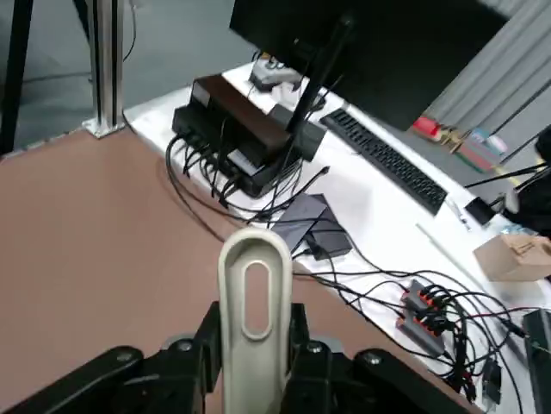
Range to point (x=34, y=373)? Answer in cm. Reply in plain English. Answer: The distance between the lens and point (x=34, y=373) is 41.4cm.
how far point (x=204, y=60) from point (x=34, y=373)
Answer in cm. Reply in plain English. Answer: The distance separating point (x=204, y=60) and point (x=34, y=373) is roughly 232.4cm.
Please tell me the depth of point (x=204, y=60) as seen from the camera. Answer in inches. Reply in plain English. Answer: Point (x=204, y=60) sits 92.5in from the camera.
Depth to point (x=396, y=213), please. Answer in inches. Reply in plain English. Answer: In this image, the depth of point (x=396, y=213) is roughly 35.1in.
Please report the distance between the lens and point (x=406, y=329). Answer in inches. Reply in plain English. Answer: In camera coordinates, point (x=406, y=329) has a depth of 25.6in.
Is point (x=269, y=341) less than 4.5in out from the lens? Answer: no
